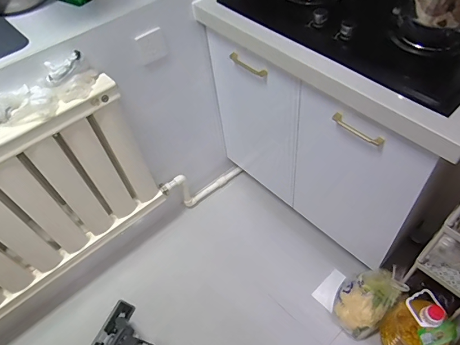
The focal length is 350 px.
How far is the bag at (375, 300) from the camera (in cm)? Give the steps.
Edge pixels: (394, 270), (344, 330)
Real span ≈ 27.8 cm
Apparent span = √((394 − 344)² + (330 − 270)²) = 78 px
Distance from the camera = focal length × real span ÷ apparent span = 350 × 27.8 ÷ 78 = 124.7 cm
